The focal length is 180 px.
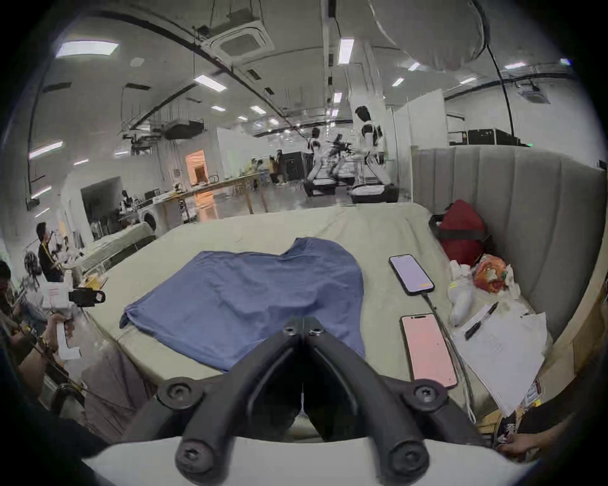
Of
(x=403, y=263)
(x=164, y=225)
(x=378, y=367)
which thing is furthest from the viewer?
(x=164, y=225)

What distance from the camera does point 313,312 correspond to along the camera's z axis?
0.355 metres

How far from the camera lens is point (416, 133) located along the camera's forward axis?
2274mm

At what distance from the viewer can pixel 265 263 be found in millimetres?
566

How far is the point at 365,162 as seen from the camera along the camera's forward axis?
2333mm

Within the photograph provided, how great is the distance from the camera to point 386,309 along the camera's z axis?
338 millimetres

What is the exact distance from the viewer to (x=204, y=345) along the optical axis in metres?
0.285

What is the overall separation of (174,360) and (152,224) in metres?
3.158

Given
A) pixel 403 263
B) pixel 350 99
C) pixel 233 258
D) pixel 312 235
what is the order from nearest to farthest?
1. pixel 403 263
2. pixel 233 258
3. pixel 312 235
4. pixel 350 99

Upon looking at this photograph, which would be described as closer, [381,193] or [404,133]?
[381,193]

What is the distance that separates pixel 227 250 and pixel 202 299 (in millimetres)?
335

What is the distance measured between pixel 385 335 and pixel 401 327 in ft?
0.128

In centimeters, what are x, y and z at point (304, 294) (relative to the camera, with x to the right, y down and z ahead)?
(0.1, 11.8, 40.2)

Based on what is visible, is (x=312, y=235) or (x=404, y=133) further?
(x=404, y=133)

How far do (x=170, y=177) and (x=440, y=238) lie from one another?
9.003 meters

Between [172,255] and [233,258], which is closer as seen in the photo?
[233,258]

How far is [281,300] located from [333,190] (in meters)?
3.784

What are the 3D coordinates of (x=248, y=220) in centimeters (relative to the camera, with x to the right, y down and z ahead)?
(-38.0, -15.8, 117.5)

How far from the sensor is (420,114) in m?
1.965

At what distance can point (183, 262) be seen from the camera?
68.9 cm

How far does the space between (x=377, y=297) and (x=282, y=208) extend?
10.906ft

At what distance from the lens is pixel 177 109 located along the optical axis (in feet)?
16.403

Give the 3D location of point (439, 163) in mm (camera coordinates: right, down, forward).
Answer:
(614, -360, 610)
